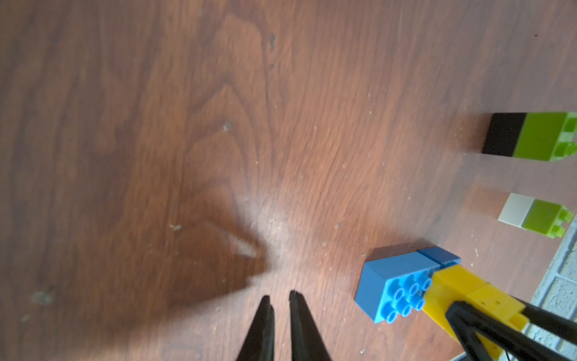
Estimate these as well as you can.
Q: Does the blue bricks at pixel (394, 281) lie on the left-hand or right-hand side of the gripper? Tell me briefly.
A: The answer is right.
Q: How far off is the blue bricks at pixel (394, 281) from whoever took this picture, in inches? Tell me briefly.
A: About 5.2 inches.
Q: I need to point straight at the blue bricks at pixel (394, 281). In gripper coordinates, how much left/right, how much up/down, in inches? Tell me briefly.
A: You'd move 2.8 inches to the right and 1.1 inches down.
